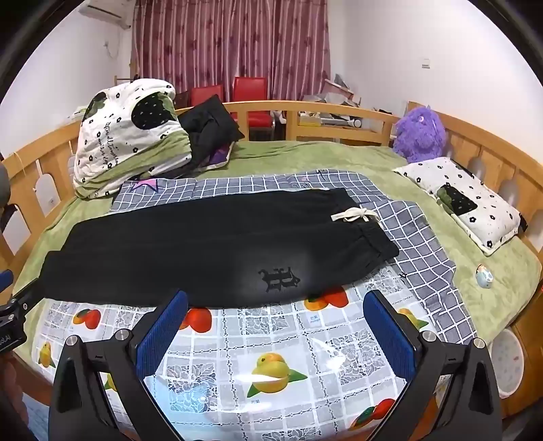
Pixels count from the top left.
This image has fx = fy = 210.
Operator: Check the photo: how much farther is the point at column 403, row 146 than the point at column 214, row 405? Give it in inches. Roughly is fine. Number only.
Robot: 33
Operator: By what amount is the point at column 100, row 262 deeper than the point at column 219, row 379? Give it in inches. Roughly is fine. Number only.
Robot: 5
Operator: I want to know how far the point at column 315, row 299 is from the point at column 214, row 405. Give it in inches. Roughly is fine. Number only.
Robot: 10
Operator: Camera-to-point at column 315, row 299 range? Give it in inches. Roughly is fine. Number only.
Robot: 14
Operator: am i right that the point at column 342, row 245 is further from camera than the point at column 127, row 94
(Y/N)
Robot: N
